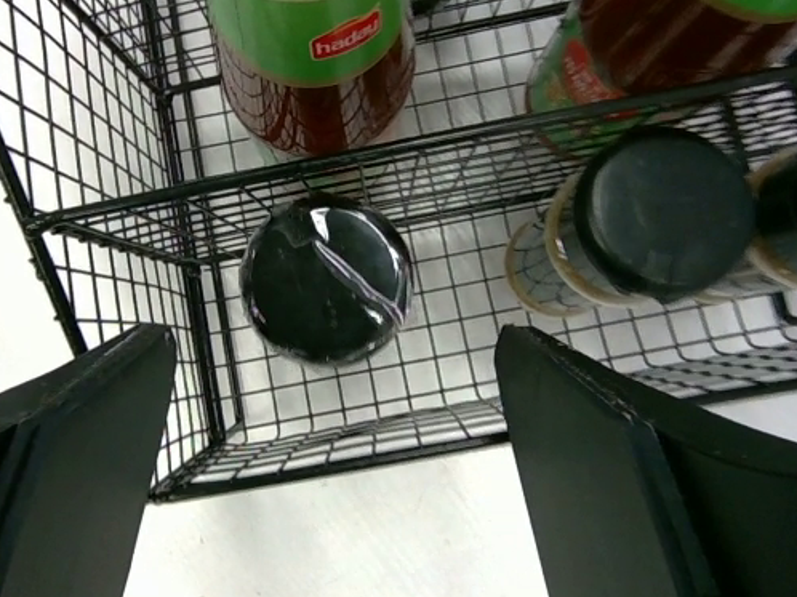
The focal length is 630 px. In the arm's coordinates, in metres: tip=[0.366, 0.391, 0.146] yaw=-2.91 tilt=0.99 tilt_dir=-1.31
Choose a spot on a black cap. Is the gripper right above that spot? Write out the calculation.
Black cap: at (325, 268)
Going straight down, the gripper lands at: (332, 338)
Error right in the image ≈ -0.001 m
Error up in the image ≈ 0.016 m
Image right, in the arm's axes = (cos(yaw), sin(yaw)) = (cos(-2.91), sin(-2.91)) = (-0.973, -0.230)
Image up, in the arm's axes = (-sin(yaw), cos(yaw)) = (0.230, -0.973)
Move = error right × image right + error up × image up = -0.001 × (-0.973, -0.230) + 0.016 × (0.230, -0.973) = (0.005, -0.015) m
Target = tip + move = (0.366, 0.391) + (0.005, -0.015) = (0.371, 0.376) m
Length of the move = √(0.005² + (-0.015)²) = 0.016 m
Lined up (within 0.02 m)? 0.016 < 0.02, so yes
